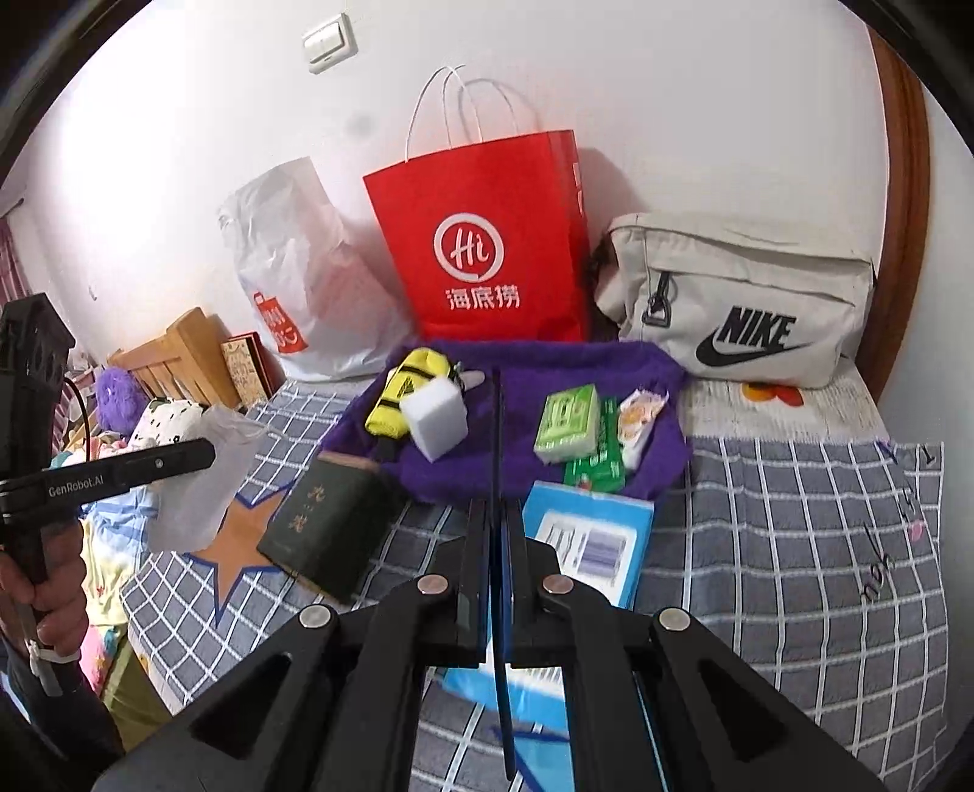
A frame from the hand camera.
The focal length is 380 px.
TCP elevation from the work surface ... 6.5 inches
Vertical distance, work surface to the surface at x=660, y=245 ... 5.8 inches
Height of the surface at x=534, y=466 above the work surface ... 0.0 inches
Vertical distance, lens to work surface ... 10.9 inches
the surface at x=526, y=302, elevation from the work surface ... 3.2 inches
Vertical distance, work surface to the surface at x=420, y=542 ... 0.0 inches
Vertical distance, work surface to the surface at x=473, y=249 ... 6.0 inches
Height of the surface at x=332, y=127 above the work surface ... 14.6 inches
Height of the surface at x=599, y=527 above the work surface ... 2.4 inches
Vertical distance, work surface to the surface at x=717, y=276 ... 4.9 inches
